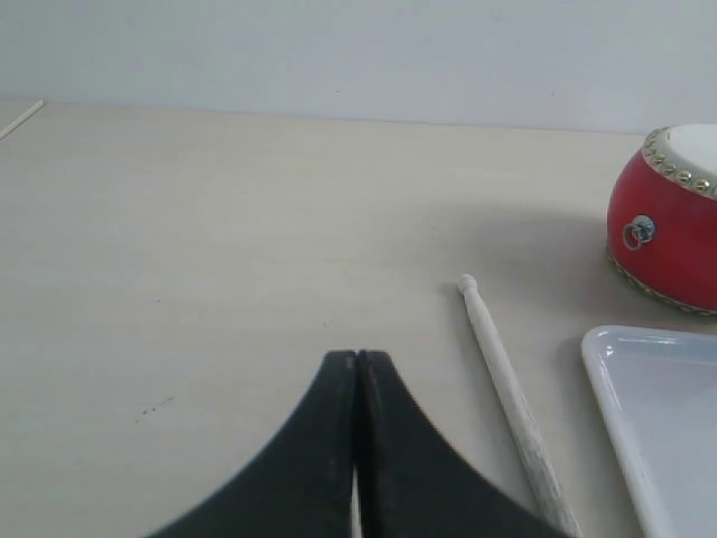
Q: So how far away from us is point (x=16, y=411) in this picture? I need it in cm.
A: 31.6 centimeters
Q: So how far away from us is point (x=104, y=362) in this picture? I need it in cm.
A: 34.9 centimeters
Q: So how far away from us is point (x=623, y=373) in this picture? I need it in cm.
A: 36.0 centimeters
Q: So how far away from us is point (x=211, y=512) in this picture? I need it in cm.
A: 6.2 centimeters
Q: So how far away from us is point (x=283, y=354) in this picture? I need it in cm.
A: 36.1 centimeters
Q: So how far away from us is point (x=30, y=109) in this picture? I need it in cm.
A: 66.0 centimeters
